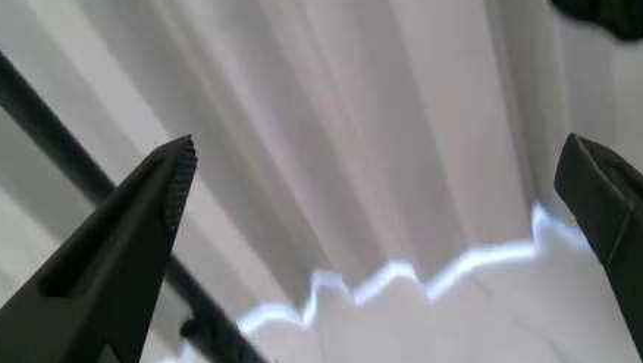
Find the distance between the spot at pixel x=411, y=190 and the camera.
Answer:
About 1.091 m.
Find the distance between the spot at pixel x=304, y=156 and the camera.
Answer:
About 1.007 m.
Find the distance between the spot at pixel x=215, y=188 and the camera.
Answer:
About 1.000 m.
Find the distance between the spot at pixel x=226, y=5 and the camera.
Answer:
About 0.782 m.
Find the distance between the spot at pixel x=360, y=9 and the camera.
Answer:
About 0.812 m.
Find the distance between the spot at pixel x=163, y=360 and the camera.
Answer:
About 1.263 m.
